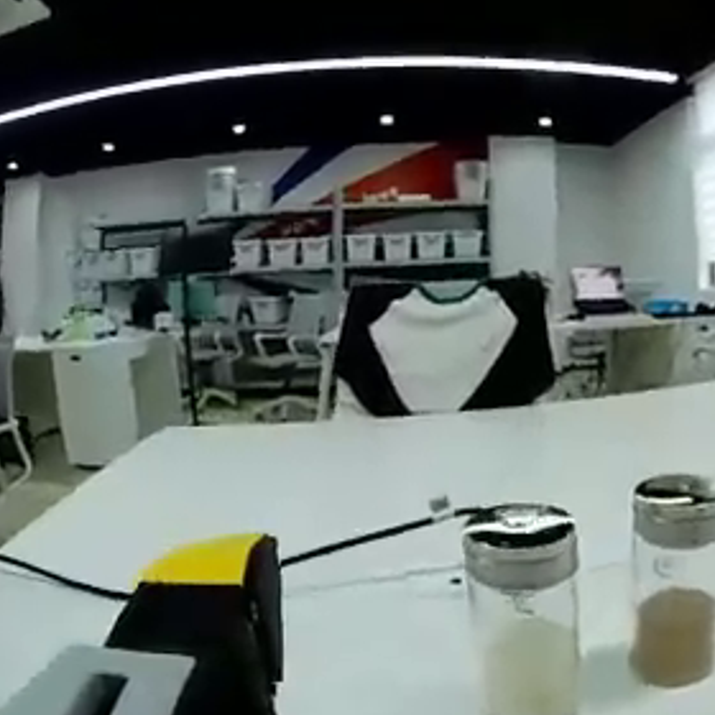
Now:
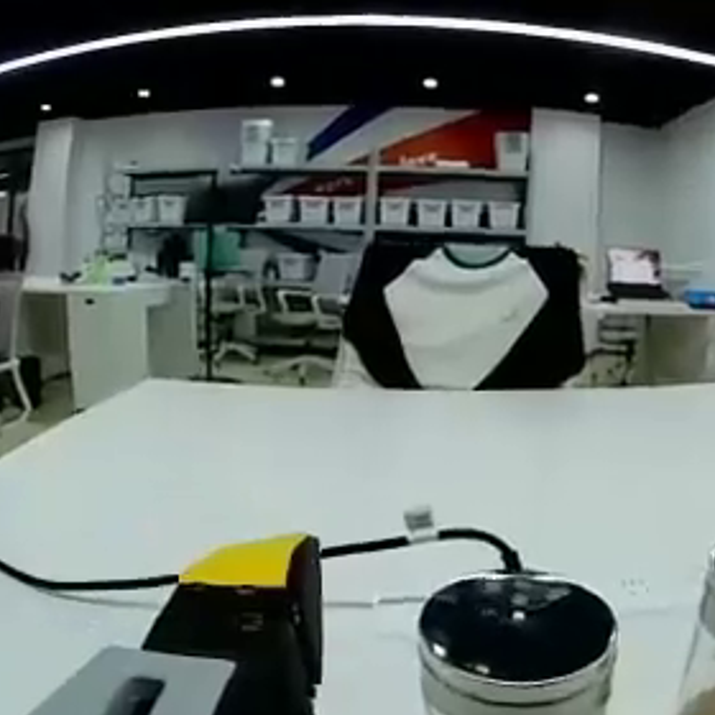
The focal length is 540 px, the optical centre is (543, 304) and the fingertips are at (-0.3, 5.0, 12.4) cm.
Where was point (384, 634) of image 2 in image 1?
[420, 595]
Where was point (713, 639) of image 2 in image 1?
[649, 547]
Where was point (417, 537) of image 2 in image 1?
[440, 516]
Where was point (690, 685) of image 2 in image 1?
[640, 592]
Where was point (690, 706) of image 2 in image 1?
[643, 607]
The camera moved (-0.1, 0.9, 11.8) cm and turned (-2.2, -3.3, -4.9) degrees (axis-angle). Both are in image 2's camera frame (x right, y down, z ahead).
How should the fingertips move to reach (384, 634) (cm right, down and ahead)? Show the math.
In image 1: (420, 595)
Lens distortion: too large to triangulate
Depth: about 26.1 cm
Right of the camera: about -9.3 cm
Down from the camera: about 19.2 cm
From the fingertips = (right, down, depth) - fingertips = (-9.3, 19.2, 26.1) - (-0.3, 5.0, 12.4) = (-9.0, 14.2, 13.7) cm
Between the fingers? no
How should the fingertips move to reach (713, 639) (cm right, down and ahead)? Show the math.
In image 1: (649, 547)
Lens distortion: too large to triangulate
Depth: about 14.3 cm
Right of the camera: about 5.5 cm
Down from the camera: about 10.8 cm
From the fingertips = (right, down, depth) - fingertips = (5.5, 10.8, 14.3) - (-0.3, 5.0, 12.4) = (5.8, 5.8, 1.9) cm
Between the fingers? no
